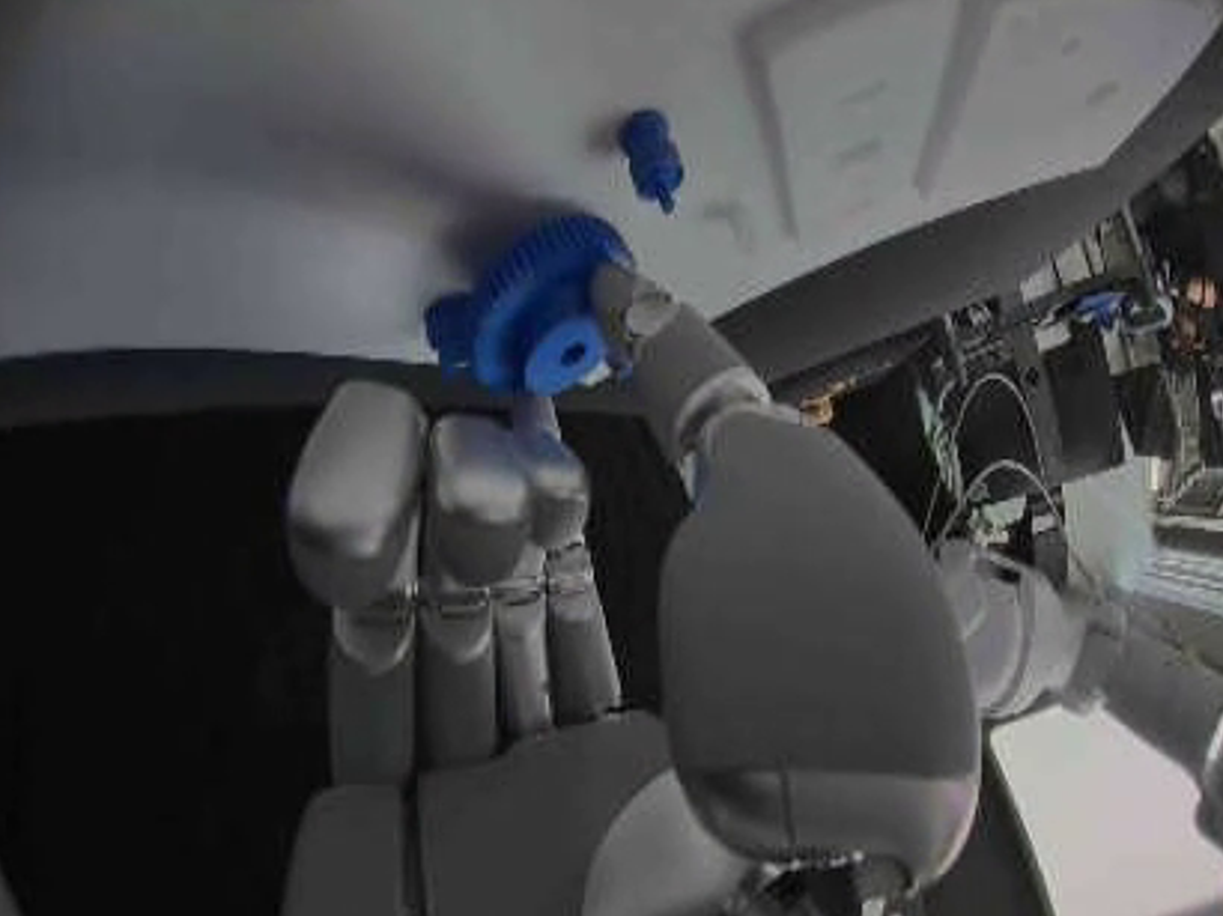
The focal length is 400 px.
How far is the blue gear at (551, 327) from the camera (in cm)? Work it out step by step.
Physical size ≈ 4.3 cm
Edges: (499, 258), (586, 375)
Apparent size = √((586 − 499)² + (375 − 258)²) = 146 px
Depth = focal length × physical size / apparent size = 400 × 4.3 / 146 = 11.8 cm
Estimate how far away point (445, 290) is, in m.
0.129
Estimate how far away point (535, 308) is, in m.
0.120
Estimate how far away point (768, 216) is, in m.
0.148
